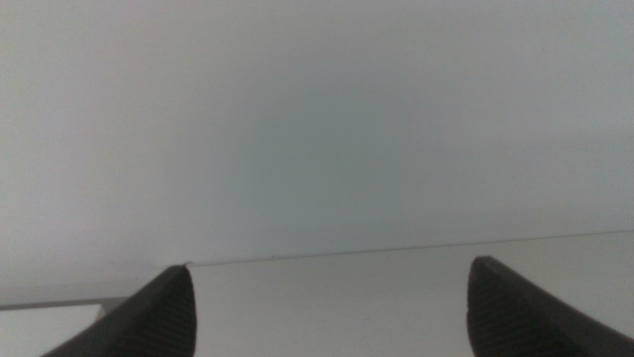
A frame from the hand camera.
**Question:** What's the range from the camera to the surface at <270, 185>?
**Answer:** 60.7cm from the camera.

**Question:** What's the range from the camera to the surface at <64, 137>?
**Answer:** 54.9cm from the camera.

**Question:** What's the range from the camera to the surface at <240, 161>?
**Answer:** 58.5cm from the camera.

